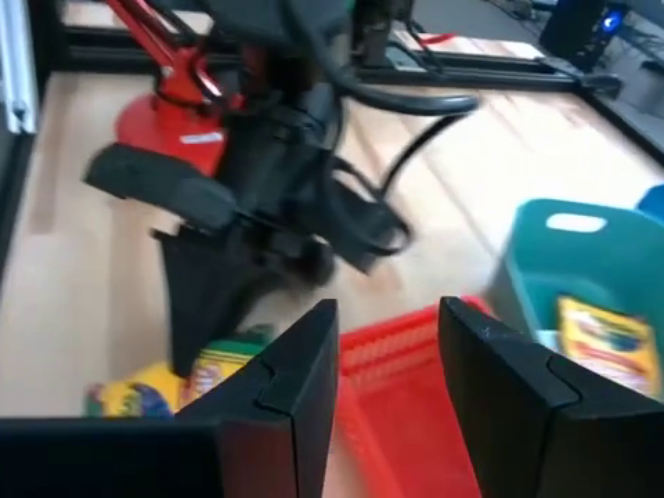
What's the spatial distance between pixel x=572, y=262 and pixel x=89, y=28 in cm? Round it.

Around 56 cm.

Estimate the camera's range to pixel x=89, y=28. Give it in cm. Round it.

Around 51 cm.

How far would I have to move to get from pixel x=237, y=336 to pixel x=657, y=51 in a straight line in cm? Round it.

Around 381 cm.

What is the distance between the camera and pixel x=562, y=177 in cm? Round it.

Around 52 cm.

